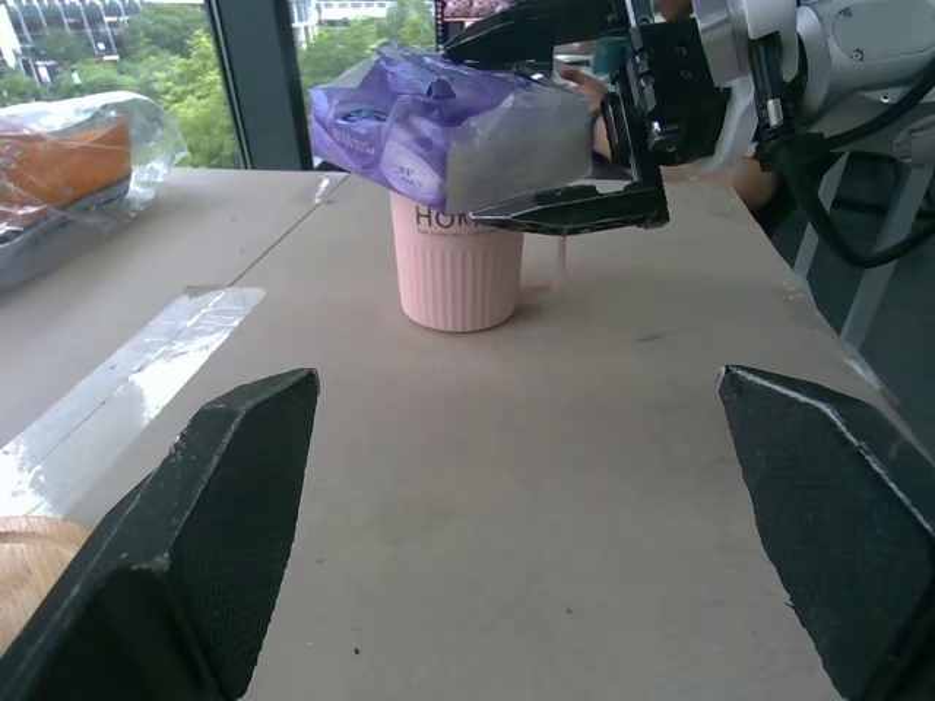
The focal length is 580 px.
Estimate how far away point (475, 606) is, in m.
0.210
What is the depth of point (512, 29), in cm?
24.9
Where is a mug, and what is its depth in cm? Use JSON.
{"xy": [455, 265], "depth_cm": 33.6}
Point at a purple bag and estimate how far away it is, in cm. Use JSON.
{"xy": [439, 123], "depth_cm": 23.6}
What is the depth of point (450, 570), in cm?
22.3
